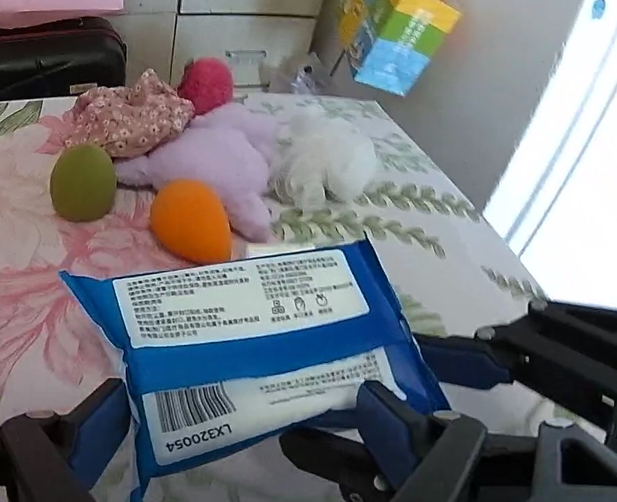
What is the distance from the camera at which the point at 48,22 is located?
731 mm

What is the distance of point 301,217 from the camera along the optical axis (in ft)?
1.11

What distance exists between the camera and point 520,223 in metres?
0.84

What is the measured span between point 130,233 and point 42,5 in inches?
25.29

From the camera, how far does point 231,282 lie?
0.17 metres

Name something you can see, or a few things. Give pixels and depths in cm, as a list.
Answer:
- blue-and-white plastic wipes pack [262, 355]: 15.8 cm
- flower-patterned table [13, 230]: 26.4 cm

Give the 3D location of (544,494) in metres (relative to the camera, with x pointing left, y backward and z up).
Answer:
(-0.038, -0.068, -0.037)

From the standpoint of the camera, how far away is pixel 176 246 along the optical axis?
27.5 centimetres

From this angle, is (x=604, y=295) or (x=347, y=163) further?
(x=604, y=295)

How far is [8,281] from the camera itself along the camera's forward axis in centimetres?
23.8

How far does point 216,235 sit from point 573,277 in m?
0.98

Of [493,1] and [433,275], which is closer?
[433,275]

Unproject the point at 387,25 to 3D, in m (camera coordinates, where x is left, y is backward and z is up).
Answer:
(-0.132, -0.751, 0.350)

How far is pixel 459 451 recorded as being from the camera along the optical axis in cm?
8.6

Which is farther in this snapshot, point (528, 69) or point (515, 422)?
point (528, 69)

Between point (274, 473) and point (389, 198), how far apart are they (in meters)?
0.24

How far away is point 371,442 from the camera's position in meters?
0.13

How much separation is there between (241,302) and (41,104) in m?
0.30
